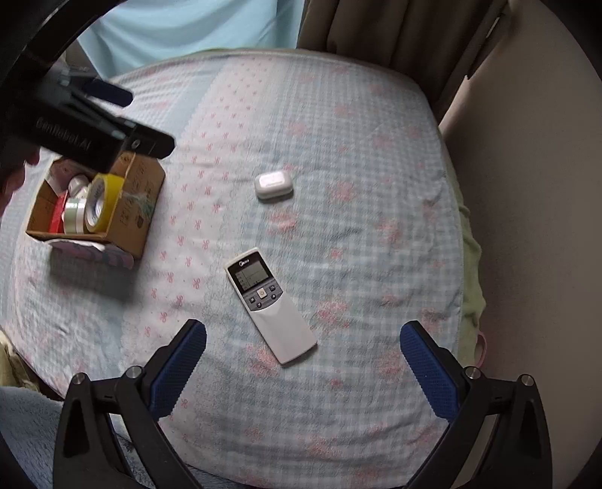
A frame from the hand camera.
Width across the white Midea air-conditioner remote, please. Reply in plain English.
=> I'd estimate 0.056 metres.
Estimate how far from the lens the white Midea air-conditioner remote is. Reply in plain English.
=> I'd estimate 0.291 metres.
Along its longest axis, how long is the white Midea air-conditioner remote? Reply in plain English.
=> 0.156 metres, roughly.
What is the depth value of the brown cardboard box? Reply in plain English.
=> Depth: 0.246 metres.
